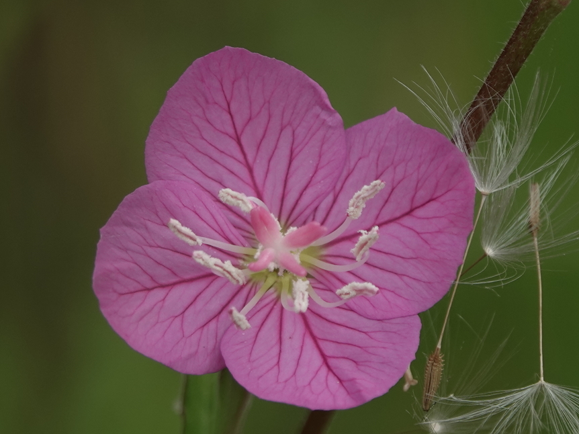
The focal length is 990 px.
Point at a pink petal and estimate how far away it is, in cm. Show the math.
Location: (400, 214)
Edges: (394, 316), (408, 119)
Size in the image = sqrt((408 - 394)^2 + (316 - 119)^2) = 197 px
Real size ≈ 1.1 cm
Depth = focal length * real size / size in the image = 990 * 1.1 / 197 = 5.5 cm
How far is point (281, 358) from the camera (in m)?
0.054
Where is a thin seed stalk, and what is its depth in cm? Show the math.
Location: (436, 355)
Edges: (422, 408), (482, 194)
Size in the image = sqrt((482 - 422)^2 + (408 - 194)^2) = 222 px
Real size ≈ 1.2 cm
Depth = focal length * real size / size in the image = 990 * 1.2 / 222 = 5.4 cm
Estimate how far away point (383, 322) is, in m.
0.054
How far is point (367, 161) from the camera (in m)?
0.055
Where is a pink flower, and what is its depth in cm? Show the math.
Location: (252, 248)
Edges: (112, 215), (461, 256)
Size in the image = sqrt((461 - 112)^2 + (256 - 215)^2) = 351 px
Real size ≈ 1.9 cm
Depth = focal length * real size / size in the image = 990 * 1.9 / 351 = 5.4 cm
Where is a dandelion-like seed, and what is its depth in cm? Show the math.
Location: (500, 136)
Edges: (407, 87), (561, 157)
Size in the image = sqrt((561 - 407)^2 + (157 - 87)^2) = 169 px
Real size ≈ 1.0 cm
Depth = focal length * real size / size in the image = 990 * 1.0 / 169 = 5.9 cm
